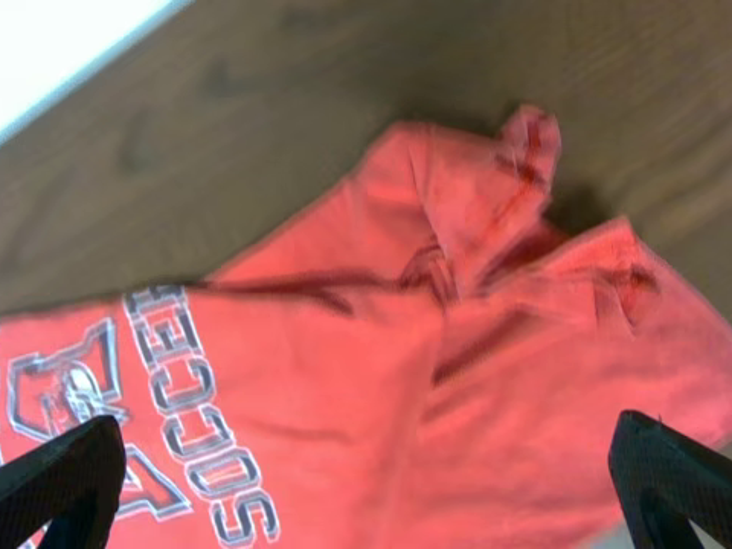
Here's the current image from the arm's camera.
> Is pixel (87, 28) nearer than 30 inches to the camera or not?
Yes
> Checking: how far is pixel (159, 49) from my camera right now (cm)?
Roughly 39.3 centimeters.
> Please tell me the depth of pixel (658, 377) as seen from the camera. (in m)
0.299 meters, roughly.
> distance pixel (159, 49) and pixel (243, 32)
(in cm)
Approximately 7.3 centimeters.
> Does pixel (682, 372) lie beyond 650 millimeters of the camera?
No
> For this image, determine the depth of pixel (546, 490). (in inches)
That's 12.1 inches.
